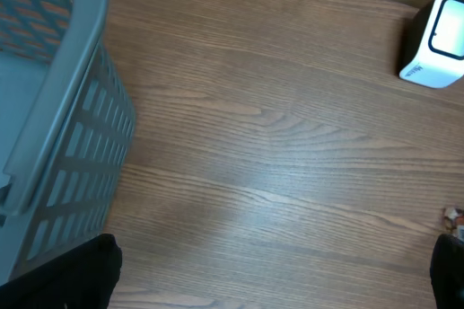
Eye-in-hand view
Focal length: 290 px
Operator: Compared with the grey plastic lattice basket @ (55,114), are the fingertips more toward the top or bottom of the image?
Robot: Bottom
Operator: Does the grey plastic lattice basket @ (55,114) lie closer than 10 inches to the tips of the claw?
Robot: Yes
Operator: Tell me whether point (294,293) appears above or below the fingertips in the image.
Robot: Below
